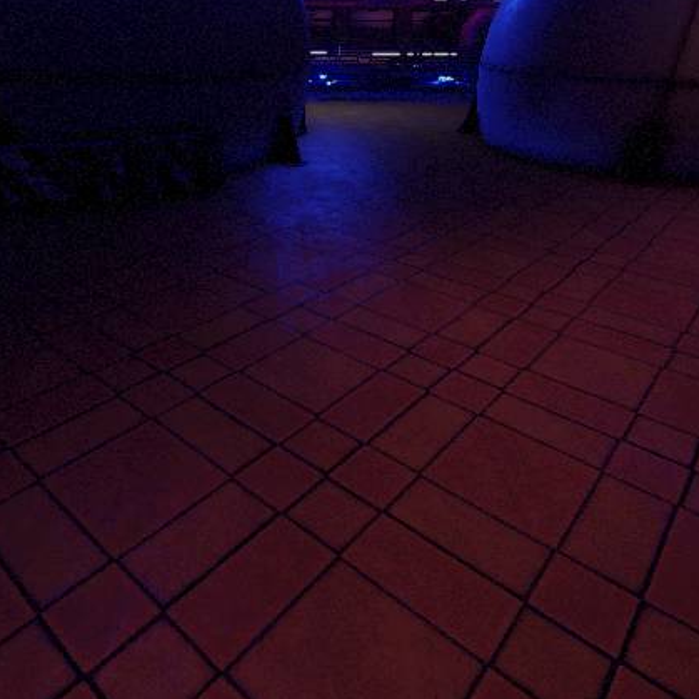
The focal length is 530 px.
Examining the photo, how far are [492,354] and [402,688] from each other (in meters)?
3.21

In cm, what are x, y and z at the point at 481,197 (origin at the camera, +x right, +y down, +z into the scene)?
(219, -261, 967)

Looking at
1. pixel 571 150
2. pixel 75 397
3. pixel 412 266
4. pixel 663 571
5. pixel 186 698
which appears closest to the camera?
pixel 186 698

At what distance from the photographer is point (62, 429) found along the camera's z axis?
11.9ft

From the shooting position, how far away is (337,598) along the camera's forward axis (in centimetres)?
279

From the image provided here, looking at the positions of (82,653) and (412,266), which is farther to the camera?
(412,266)

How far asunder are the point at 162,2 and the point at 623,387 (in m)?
8.48

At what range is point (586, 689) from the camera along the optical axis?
257 centimetres

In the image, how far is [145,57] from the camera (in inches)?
327

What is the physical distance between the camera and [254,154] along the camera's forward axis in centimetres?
1058

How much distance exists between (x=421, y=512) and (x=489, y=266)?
14.2 ft

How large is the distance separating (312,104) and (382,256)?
14608mm

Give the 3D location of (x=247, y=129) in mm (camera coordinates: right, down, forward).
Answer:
(-1979, -4169, 10013)

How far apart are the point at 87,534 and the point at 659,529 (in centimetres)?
340

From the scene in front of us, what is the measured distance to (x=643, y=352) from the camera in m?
5.35

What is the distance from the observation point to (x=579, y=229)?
333 inches

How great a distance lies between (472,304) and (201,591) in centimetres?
424

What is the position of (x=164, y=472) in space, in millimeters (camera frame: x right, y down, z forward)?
(-1240, 821, 3392)

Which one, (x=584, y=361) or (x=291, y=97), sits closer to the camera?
(x=584, y=361)

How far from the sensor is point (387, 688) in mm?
2440

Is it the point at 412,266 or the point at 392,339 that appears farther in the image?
the point at 412,266

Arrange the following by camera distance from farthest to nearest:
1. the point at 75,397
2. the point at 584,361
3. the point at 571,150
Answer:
the point at 571,150 → the point at 584,361 → the point at 75,397

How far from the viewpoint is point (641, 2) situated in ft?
33.6
